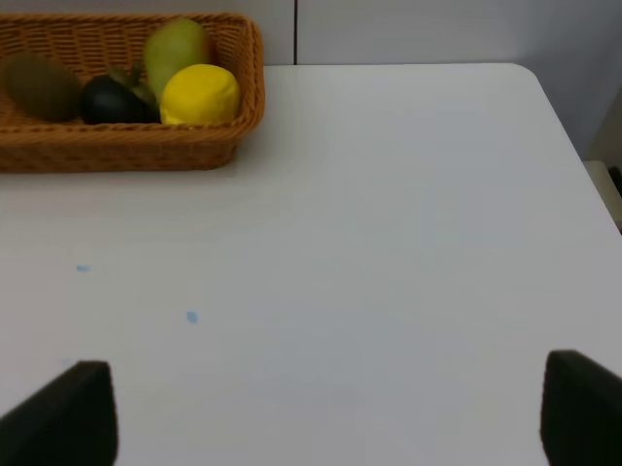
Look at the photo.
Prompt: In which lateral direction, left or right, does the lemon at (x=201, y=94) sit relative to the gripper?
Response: Left

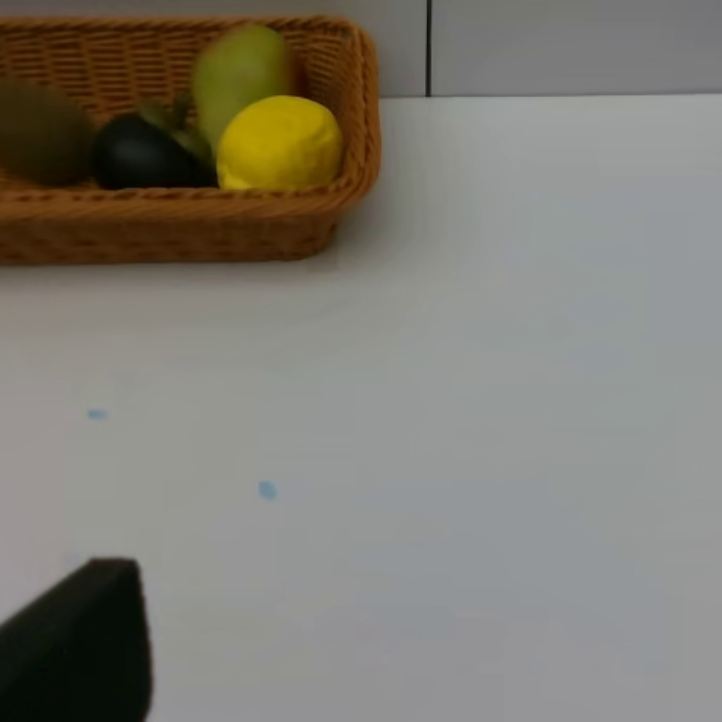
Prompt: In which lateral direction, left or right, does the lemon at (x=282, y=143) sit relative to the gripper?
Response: Left

